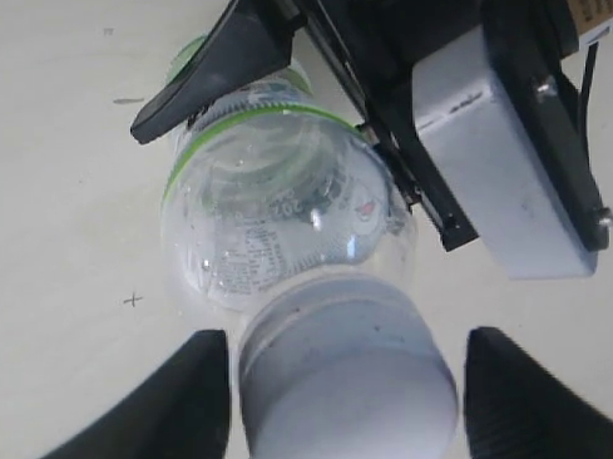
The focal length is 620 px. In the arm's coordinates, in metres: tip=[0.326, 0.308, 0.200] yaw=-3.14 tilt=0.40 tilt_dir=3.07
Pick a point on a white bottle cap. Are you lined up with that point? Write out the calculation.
White bottle cap: pixel (351, 408)
Where the gripper would land: (351, 377)
Error right in the picture ≈ -0.004 m
Error up in the picture ≈ 0.000 m
Picture right, in the arm's axes = (cos(yaw), sin(yaw)) = (cos(-3.14), sin(-3.14)) = (-1.000, -0.002)
Picture up, in the arm's axes = (-sin(yaw), cos(yaw)) = (0.002, -1.000)
Move = error right × picture right + error up × picture up = -0.004 × (-1.000, -0.002) + 0.000 × (0.002, -1.000) = (0.004, 0.000) m
New position = tip + move = (0.326, 0.308) + (0.004, 0.000) = (0.330, 0.308) m
Length of the move = √(0.004² + 0.000²) = 0.004 m
Lined up (within 0.02 m)? 0.004 < 0.02, so yes
